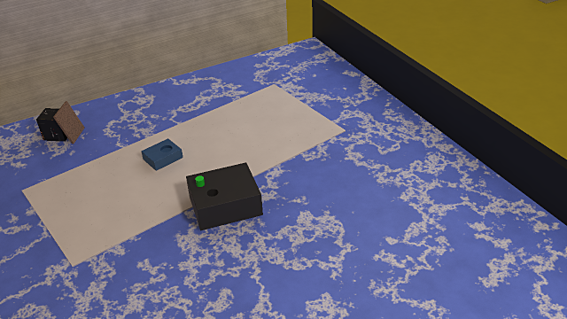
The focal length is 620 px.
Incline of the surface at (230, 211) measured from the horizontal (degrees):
90 deg
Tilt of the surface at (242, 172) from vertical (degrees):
90 deg
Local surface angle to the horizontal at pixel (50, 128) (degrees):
90 deg
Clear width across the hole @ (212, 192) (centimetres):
2 cm
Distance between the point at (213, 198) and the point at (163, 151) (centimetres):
23 cm
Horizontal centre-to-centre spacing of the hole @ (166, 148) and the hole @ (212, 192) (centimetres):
21 cm
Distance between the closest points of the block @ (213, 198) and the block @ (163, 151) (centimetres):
11 cm
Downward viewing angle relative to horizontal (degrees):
37 deg
